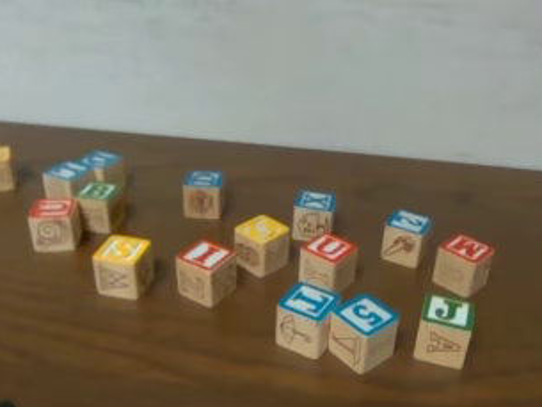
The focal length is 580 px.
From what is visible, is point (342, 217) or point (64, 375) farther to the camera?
point (342, 217)

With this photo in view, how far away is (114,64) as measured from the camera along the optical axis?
2.054 ft

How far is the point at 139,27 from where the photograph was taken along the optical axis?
23.74 inches

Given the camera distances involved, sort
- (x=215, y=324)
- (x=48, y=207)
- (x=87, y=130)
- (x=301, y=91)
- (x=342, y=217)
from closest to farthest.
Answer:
(x=215, y=324), (x=48, y=207), (x=342, y=217), (x=301, y=91), (x=87, y=130)

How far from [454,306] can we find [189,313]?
17.0 cm

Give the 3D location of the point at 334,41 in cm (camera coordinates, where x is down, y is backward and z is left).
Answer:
(-15.9, -57.5, -6.4)

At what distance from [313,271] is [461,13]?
0.31 metres

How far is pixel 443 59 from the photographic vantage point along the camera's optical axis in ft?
1.85

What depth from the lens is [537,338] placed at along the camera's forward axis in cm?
36.5

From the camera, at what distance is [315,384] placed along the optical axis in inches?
12.93

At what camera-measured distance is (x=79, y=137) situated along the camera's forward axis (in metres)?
0.64

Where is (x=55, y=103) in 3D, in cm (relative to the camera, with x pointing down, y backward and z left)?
(-11.0, -65.9, 23.7)

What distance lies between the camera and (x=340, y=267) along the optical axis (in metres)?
0.39

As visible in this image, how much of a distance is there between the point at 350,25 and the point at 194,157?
8.02 inches

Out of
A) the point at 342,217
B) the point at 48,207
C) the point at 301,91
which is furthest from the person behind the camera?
the point at 301,91

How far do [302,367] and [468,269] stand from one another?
0.14 metres

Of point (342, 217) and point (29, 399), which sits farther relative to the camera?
point (342, 217)

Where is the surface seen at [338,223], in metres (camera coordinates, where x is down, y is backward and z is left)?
(0.017, -0.491, -0.059)

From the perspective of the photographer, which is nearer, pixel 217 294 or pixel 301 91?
pixel 217 294

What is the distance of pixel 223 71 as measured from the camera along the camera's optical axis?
609 mm

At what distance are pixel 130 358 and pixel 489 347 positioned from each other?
0.22 metres

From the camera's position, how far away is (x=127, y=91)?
0.64 metres

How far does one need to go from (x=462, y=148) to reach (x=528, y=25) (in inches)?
5.25
